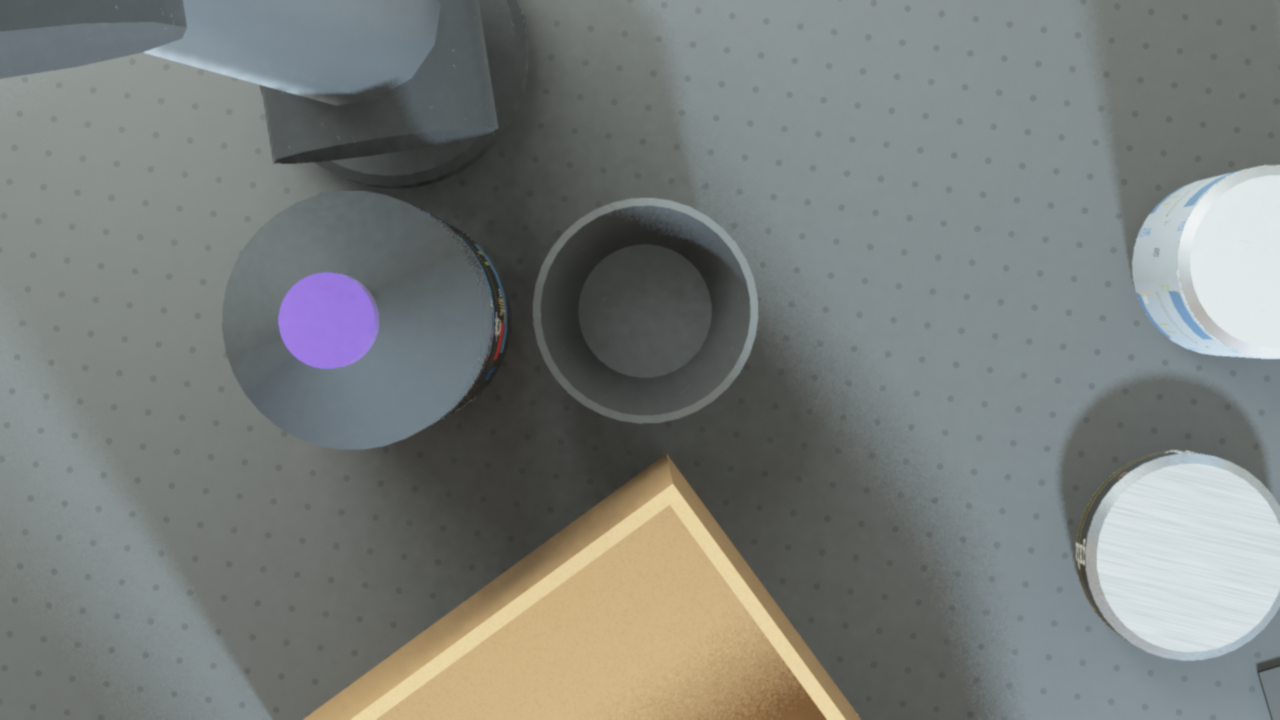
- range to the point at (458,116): 1047 millimeters
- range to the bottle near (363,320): 899 millimeters
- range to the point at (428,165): 1174 millimeters
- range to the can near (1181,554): 1177 millimeters
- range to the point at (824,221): 1210 millimeters
